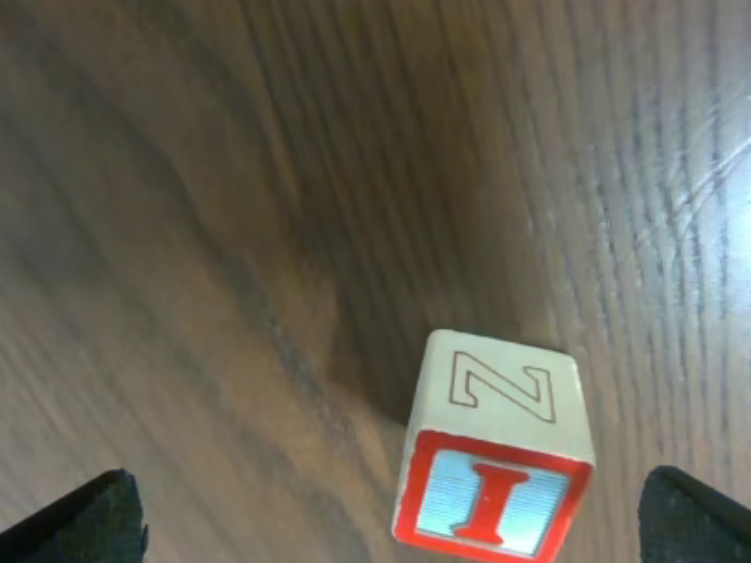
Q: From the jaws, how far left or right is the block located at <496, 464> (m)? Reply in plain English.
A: For the fingers to line up with the block located at <496, 464>, the hand should shift 0.019m to the right.
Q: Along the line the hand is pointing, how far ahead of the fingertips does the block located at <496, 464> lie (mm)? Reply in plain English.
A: The axial distance from the jaws to the block located at <496, 464> is 6mm.
